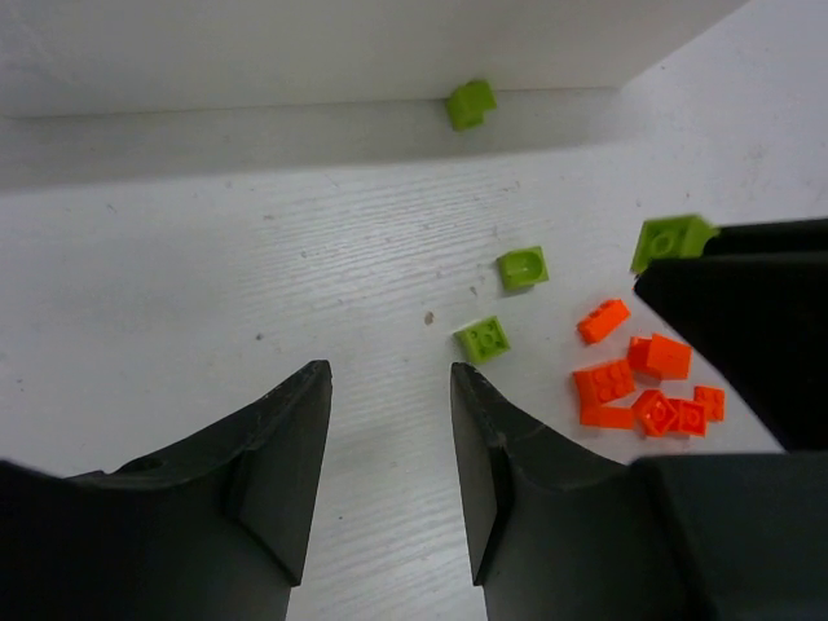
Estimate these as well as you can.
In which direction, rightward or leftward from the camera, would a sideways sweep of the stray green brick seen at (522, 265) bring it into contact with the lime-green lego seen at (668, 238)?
rightward

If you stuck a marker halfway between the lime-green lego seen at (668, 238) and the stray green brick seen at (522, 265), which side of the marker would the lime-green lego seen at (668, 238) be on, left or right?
right

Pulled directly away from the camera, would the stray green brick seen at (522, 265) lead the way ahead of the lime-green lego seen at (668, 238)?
yes

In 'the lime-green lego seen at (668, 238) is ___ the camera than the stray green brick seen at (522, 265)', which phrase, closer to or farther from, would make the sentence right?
closer to

